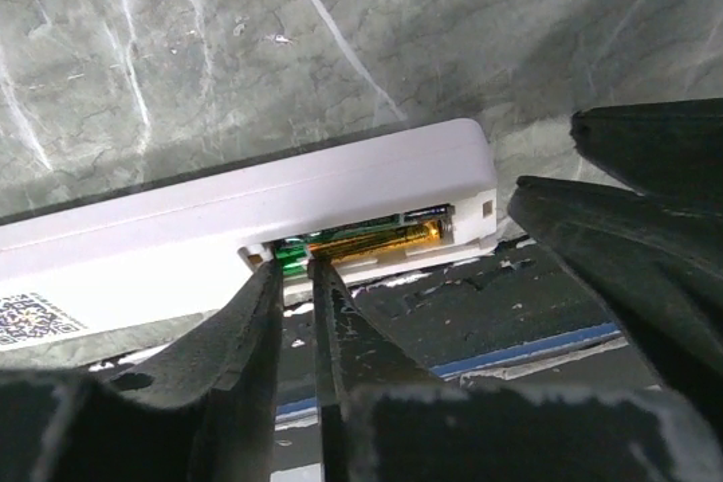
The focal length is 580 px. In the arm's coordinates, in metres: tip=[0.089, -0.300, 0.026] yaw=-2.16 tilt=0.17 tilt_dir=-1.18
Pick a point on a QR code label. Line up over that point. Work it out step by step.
QR code label: pixel (10, 320)
Where the gripper would land: (295, 218)
Offset right in the image ≈ -0.077 m
Offset up in the image ≈ -0.013 m
Image right, in the arm's axes = (cos(yaw), sin(yaw)) = (cos(-2.16), sin(-2.16)) = (-0.556, -0.831)
Image up, in the arm's axes = (-sin(yaw), cos(yaw)) = (0.831, -0.556)
Move = offset right · image right + offset up · image up = -0.077 · (-0.556, -0.831) + (-0.013) · (0.831, -0.556) = (0.032, 0.071) m
Target = tip + move = (0.089, -0.300) + (0.032, 0.071) = (0.121, -0.229) m
Length of the move = √(0.032² + 0.071²) = 0.078 m
Lined up already (within 0.02 m)? 0.078 ≥ 0.02, so no
